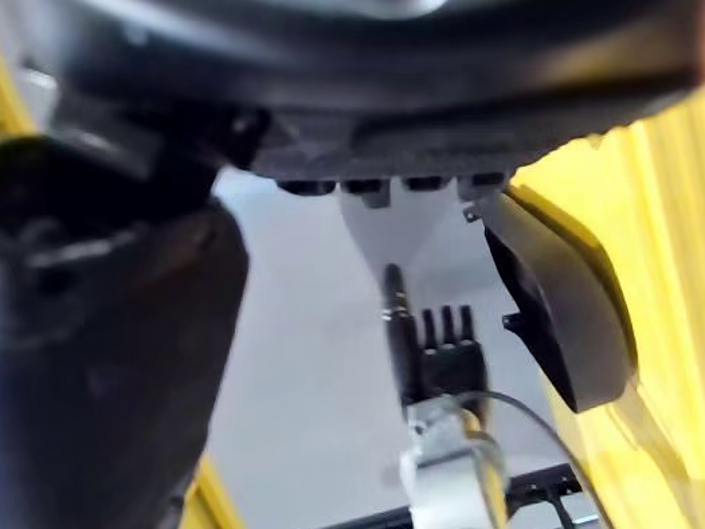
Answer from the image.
Question: Which is nearer in depth, the spot at x=576, y=175 or the spot at x=425, y=369?
(A) the spot at x=425, y=369
(B) the spot at x=576, y=175
Answer: (B)

Question: Identify the one closer to the camera: the spot at x=693, y=372 or the spot at x=204, y=281.
(A) the spot at x=204, y=281
(B) the spot at x=693, y=372
Answer: (A)

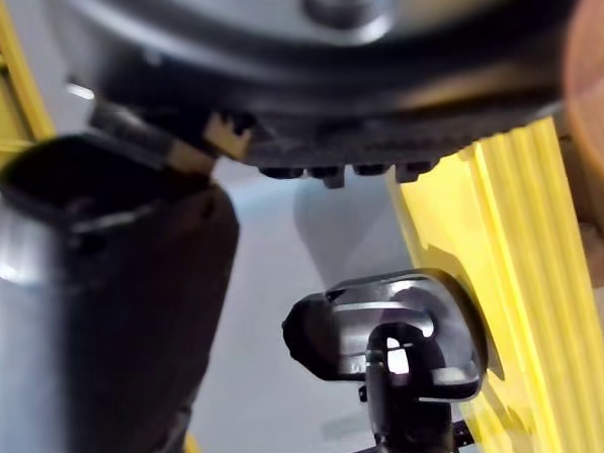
Question: Which is nearer in depth, the spot at x=341, y=319 or the spot at x=182, y=376?
(A) the spot at x=182, y=376
(B) the spot at x=341, y=319
Answer: (A)

Question: Identify the one closer to the camera: the spot at x=455, y=277 or the spot at x=576, y=224.
(A) the spot at x=576, y=224
(B) the spot at x=455, y=277
Answer: (A)

